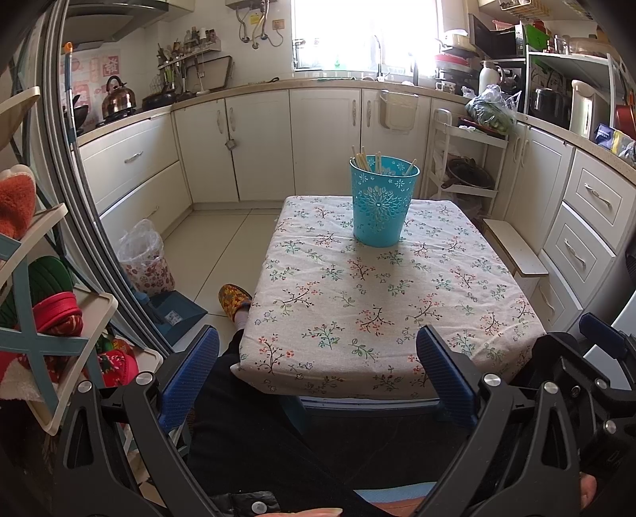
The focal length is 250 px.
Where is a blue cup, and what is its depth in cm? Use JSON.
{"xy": [382, 196], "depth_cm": 41.2}
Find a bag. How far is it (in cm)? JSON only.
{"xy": [140, 252], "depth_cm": 80.5}
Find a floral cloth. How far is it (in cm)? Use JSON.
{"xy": [338, 311], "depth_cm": 36.1}
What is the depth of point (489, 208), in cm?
108.4
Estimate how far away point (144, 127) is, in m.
0.922
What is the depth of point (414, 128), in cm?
109.3
